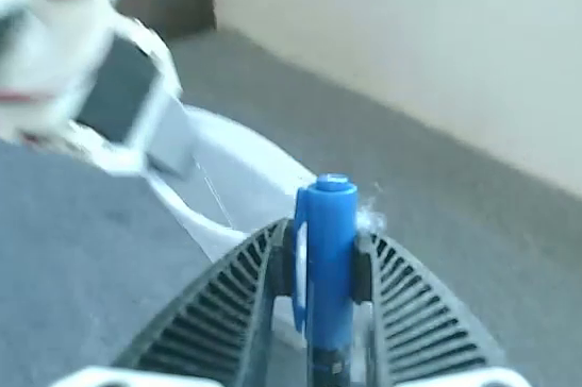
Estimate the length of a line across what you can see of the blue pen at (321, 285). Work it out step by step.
Real size ≈ 1.5 cm
Edge pixels: (294, 285), (350, 287)
Size in the image = √((350 − 294)² + (287 − 285)²) = 56 px
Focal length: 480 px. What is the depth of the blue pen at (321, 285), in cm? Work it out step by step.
Depth = focal length × real size / size in the image = 480 × 1.5 / 56 = 12.9 cm
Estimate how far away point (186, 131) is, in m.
0.212
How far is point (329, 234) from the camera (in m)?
0.126
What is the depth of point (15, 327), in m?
0.359
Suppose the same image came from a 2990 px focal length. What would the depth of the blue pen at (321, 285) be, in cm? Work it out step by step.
Depth = focal length × real size / size in the image = 2990 × 1.5 / 56 = 80.1 cm
